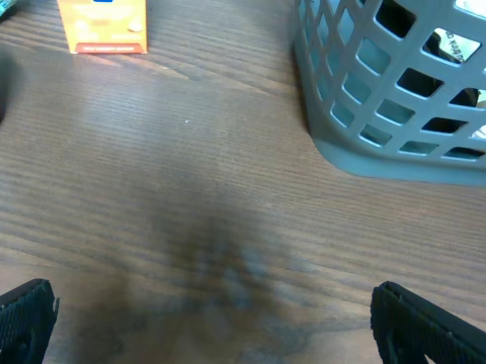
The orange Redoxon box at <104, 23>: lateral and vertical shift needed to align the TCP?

0.089 metres to the left / 0.071 metres up

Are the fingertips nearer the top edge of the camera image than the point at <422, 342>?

Yes

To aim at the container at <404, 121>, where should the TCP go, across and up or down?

0.127 metres to the right / 0.014 metres up

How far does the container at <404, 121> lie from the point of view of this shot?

About 0.215 metres

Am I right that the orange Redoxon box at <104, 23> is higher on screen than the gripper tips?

Yes

